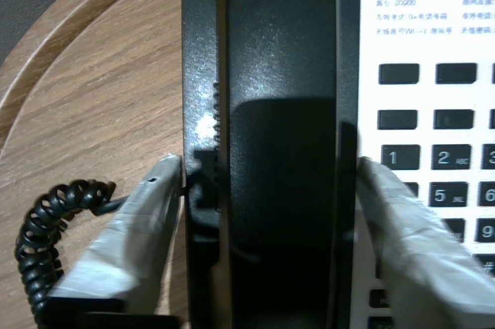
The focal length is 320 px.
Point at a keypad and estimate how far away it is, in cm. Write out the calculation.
Position in the image: (451, 154)
Edges: (432, 157), (470, 157)
Size in the image = 470 - 432 = 38 px
Real size ≈ 1.5 cm
Distance = focal length * real size / size in the image = 320 * 1.5 / 38 = 12.6 cm
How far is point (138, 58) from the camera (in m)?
0.17
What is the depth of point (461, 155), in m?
0.12
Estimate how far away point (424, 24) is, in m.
0.12
